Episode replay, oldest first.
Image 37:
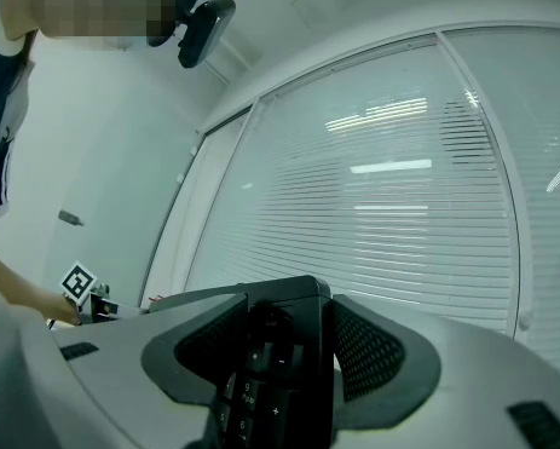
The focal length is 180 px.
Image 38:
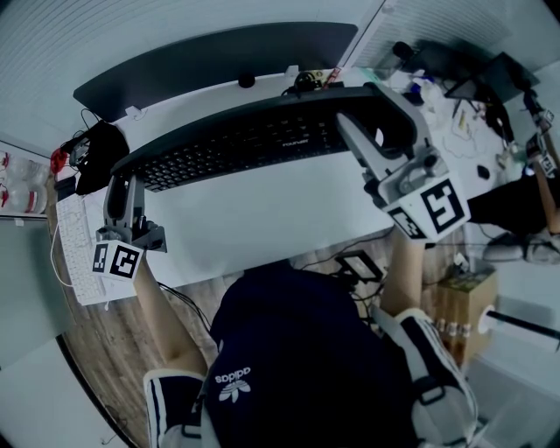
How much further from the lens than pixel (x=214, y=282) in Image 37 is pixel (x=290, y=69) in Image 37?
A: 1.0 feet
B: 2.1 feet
A

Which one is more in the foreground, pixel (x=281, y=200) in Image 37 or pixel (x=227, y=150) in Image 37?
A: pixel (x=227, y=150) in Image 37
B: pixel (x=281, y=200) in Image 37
B

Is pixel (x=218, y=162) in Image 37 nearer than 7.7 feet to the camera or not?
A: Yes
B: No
A

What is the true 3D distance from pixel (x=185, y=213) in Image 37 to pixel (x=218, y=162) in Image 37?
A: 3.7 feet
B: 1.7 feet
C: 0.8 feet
B

